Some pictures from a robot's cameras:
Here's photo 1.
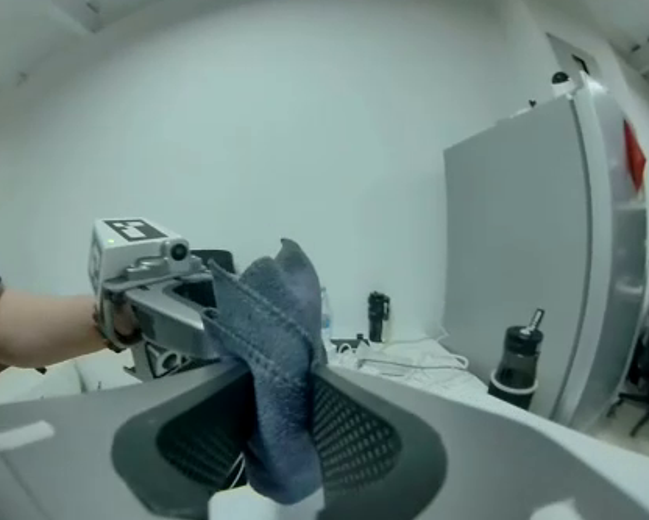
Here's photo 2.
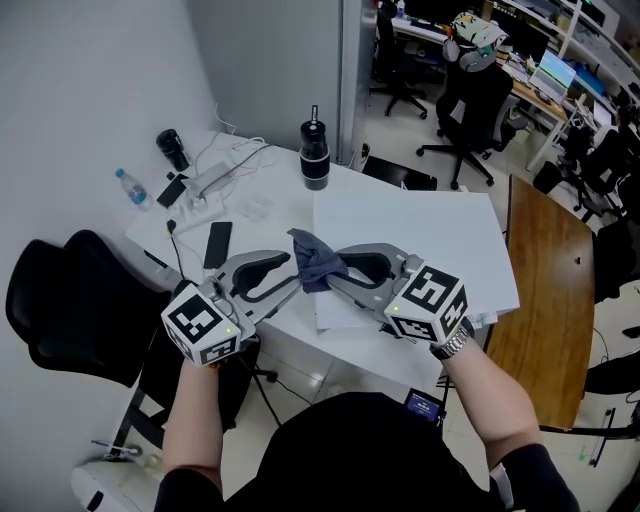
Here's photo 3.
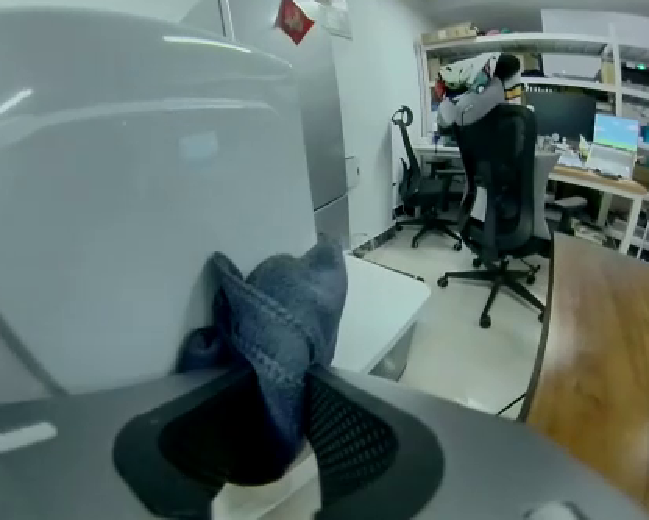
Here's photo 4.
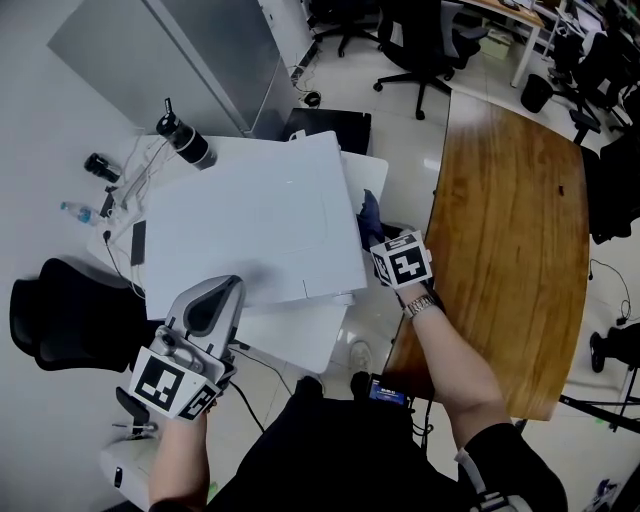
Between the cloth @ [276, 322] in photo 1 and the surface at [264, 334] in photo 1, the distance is 0.007 m.
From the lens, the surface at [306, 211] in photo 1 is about 0.914 m away.
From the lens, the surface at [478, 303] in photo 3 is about 1.310 m away.
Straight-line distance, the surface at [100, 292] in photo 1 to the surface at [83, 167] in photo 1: 1.395 m.
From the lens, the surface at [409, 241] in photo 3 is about 2.056 m away.
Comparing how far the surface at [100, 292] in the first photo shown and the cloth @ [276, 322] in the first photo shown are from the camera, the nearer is the cloth @ [276, 322] in the first photo shown.
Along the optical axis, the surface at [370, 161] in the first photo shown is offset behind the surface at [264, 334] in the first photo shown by 0.808 m.
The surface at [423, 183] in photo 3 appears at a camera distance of 1.776 m.
